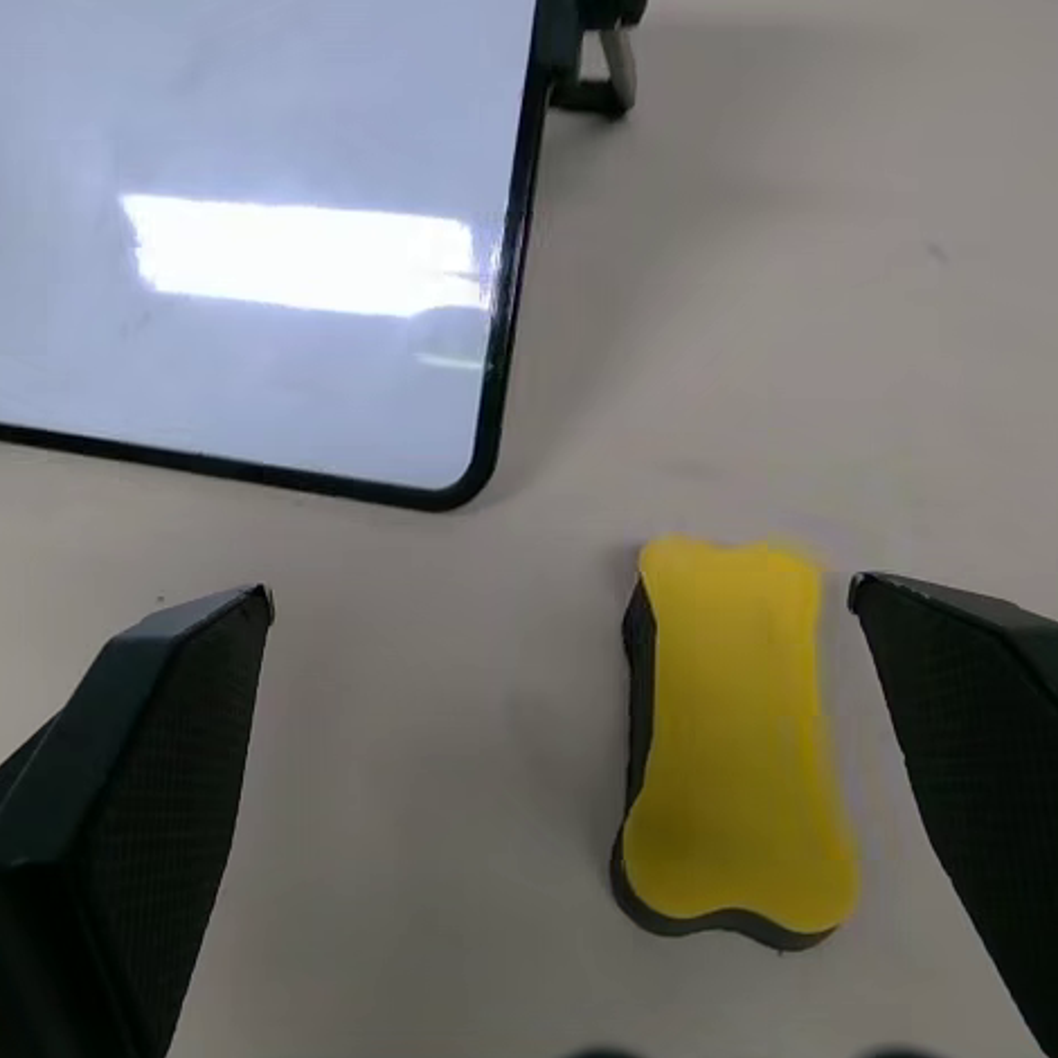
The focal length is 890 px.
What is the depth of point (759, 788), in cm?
14.3
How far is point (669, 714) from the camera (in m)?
0.15
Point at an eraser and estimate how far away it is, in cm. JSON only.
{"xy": [732, 741], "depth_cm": 14.7}
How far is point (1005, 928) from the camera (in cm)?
7.5
